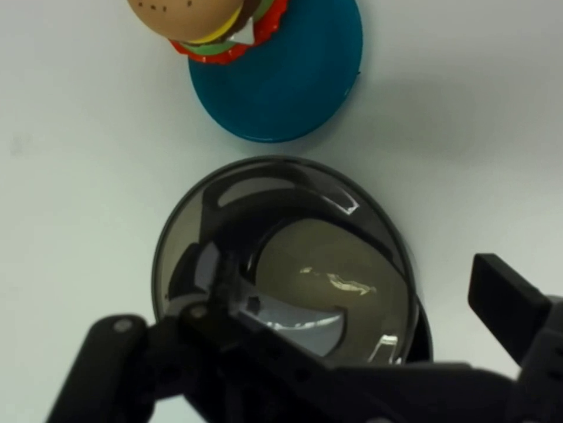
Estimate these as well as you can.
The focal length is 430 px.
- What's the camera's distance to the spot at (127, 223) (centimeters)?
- The camera is separated from the spot at (127, 223) by 28.4 centimeters.
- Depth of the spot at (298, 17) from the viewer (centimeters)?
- Measured from the camera, the spot at (298, 17) is 22.5 centimeters away.
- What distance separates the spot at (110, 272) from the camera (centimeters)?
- In camera coordinates, the spot at (110, 272) has a depth of 29.6 centimeters.
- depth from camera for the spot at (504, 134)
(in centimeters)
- The spot at (504, 134) is at a depth of 21.3 centimeters.
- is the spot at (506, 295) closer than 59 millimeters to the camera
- no
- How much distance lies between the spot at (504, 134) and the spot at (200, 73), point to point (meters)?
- The segment joining the spot at (504, 134) and the spot at (200, 73) has a length of 0.162 meters.
